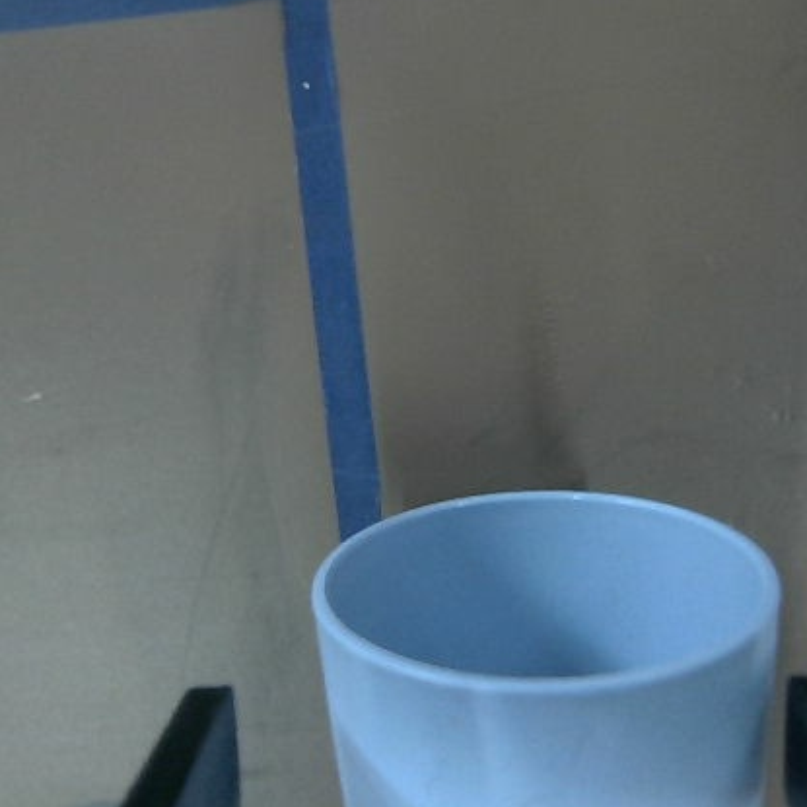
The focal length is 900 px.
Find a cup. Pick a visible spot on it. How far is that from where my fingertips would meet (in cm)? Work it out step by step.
Where the fingertips would meet: pixel (504, 702), depth ≈ 16.0 cm
Cup: pixel (547, 660), depth ≈ 18.3 cm
Forward = object depth - fingertip depth = 18.3 - 16.0 = 2.3 cm
Right of the fingertips ≈ 1.0 cm
Down from the fingertips ≈ 0.0 cm
Total distance = sqrt(forward^2 + right^2 + down^2) = sqrt(2.3^2 + 1.0^2 + 0.0^2) = 2.5 cm
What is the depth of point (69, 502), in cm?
19.5
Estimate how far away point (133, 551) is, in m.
0.20
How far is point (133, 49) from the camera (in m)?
0.18
